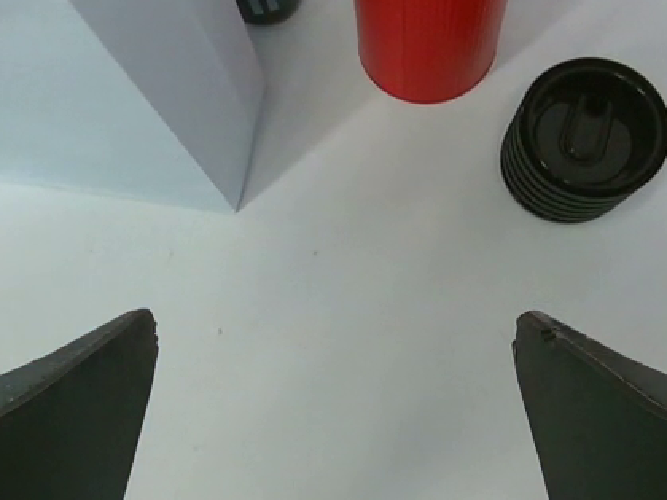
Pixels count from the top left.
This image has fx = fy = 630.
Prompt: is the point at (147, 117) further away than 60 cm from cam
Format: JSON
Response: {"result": false}

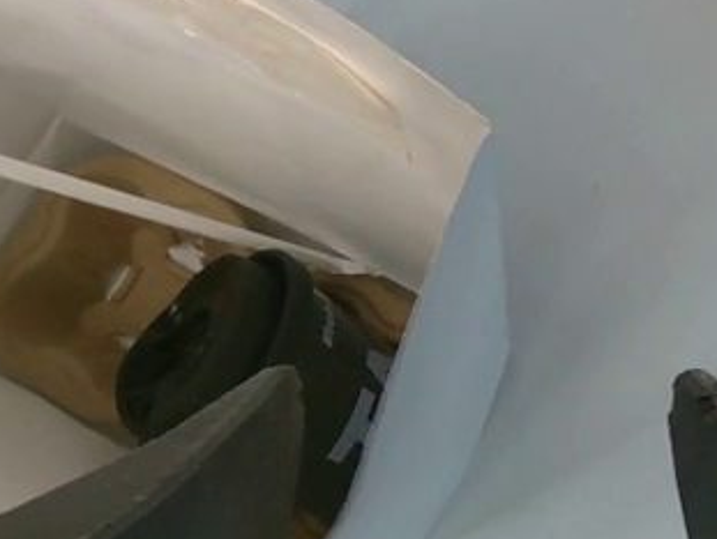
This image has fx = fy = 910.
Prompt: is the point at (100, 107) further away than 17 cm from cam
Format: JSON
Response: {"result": true}

